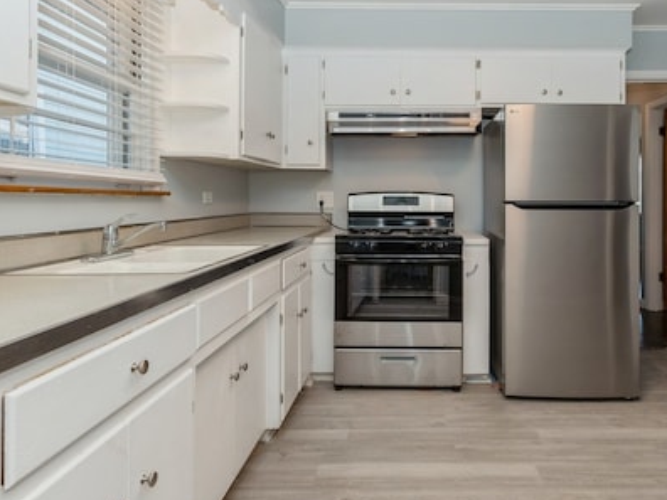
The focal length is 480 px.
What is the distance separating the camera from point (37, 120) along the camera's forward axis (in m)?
1.61

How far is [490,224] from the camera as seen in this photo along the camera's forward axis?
2.96m

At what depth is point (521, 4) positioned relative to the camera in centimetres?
279

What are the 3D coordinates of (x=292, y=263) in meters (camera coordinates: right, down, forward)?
(-0.19, 0.06, 2.44)

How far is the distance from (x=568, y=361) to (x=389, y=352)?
1015mm

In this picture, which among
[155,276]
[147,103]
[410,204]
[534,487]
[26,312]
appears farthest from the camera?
[410,204]

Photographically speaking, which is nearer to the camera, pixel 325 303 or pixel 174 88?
pixel 174 88

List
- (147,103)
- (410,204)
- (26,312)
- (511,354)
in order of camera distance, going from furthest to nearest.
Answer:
(410,204) → (511,354) → (147,103) → (26,312)

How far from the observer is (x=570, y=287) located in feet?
8.32

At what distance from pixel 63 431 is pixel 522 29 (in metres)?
3.09

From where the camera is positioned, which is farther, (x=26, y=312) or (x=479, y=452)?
(x=479, y=452)

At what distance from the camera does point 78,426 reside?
3.12ft

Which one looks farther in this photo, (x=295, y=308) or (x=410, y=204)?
(x=410, y=204)

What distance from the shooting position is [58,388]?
0.90 metres

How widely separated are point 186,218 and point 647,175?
4264 millimetres

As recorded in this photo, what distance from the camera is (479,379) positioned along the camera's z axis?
2.92 metres

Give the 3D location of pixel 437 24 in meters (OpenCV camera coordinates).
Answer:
(0.68, -1.47, 2.92)

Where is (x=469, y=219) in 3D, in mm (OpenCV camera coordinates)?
(990, -223, 3320)

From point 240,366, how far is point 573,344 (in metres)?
1.84

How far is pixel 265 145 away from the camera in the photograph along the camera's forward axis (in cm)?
271

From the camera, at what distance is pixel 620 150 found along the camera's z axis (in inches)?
94.6

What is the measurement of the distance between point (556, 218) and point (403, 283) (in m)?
0.95

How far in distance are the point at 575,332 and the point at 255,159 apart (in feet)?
6.59
